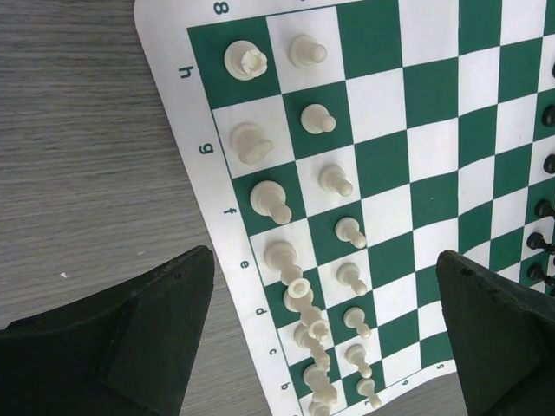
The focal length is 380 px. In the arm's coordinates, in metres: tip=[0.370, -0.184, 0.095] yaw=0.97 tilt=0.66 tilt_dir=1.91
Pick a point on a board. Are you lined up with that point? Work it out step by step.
Board: at (434, 84)
Going straight down, the gripper lands at: (289, 217)
Error right in the picture: about 0.104 m
Error up in the picture: about 0.061 m
Picture right, in the arm's axes = (cos(yaw), sin(yaw)) = (cos(0.97), sin(0.97)) = (0.565, 0.825)
Picture up, in the arm's axes = (-sin(yaw), cos(yaw)) = (-0.825, 0.565)
Move = error right * picture right + error up * picture up = 0.104 * (0.565, 0.825) + 0.061 * (-0.825, 0.565) = (0.008, 0.120) m
Goal = tip + move = (0.370, -0.184) + (0.008, 0.120) = (0.378, -0.064) m
Length of the move = sqrt(0.008^2 + 0.120^2) = 0.120 m
Lined up (within 0.02 m)? 0.120 >= 0.02, so no
